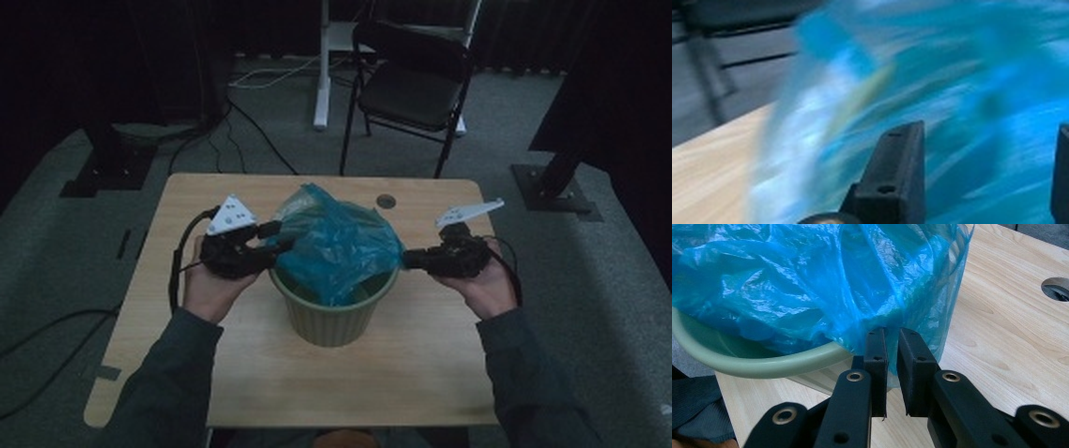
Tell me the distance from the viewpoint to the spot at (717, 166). 463mm or so.
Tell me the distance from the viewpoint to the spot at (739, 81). 1667mm or so.
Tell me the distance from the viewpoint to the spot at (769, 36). 1855mm or so.
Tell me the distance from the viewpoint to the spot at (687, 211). 422mm or so.
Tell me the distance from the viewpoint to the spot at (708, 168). 463mm or so.
